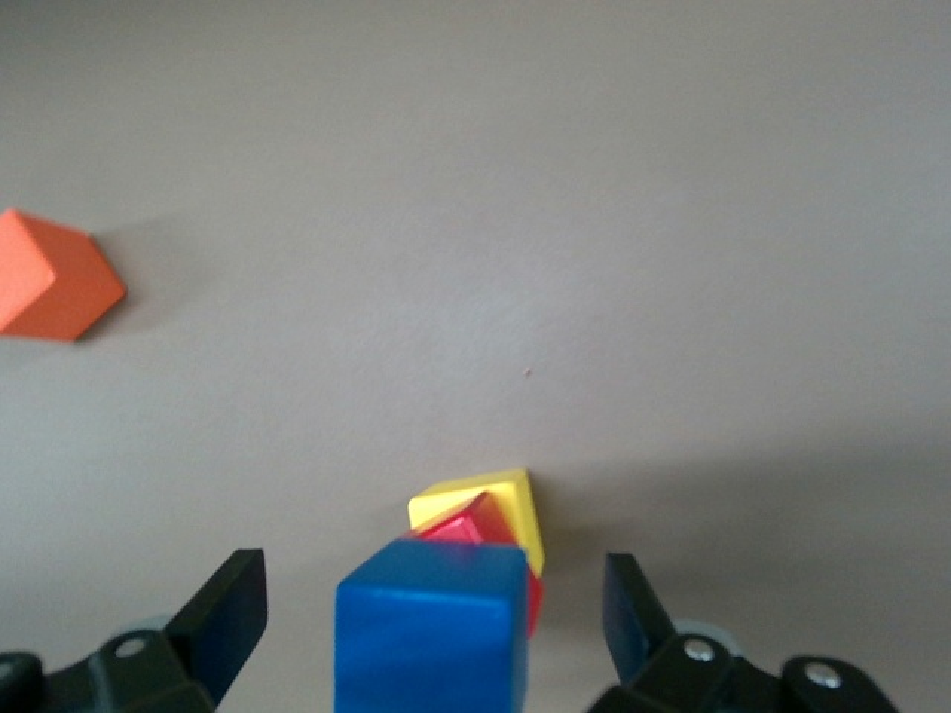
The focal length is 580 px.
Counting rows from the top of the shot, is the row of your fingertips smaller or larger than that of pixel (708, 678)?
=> smaller
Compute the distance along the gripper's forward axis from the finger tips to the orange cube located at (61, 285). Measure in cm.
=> 16.0 cm
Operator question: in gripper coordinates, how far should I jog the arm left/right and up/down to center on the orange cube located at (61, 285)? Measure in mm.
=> 216 mm left and 82 mm up
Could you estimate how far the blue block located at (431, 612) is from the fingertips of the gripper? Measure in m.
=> 0.018 m
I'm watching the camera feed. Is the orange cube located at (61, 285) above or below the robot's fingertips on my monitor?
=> above
